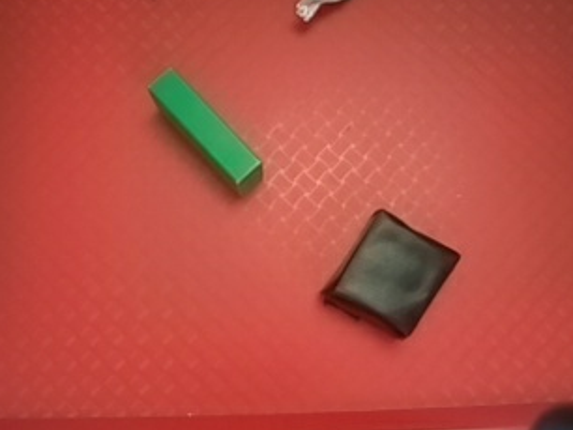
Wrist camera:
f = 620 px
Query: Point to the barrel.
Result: I don't see the barrel anywhere in the frame.
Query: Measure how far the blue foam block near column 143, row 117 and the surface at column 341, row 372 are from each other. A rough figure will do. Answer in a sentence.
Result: This photo doesn't show any blue foam block.
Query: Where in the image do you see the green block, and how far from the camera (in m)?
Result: column 205, row 131, 0.29 m
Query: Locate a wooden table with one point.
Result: I can't answer that: there isn't a wooden table in the photo.
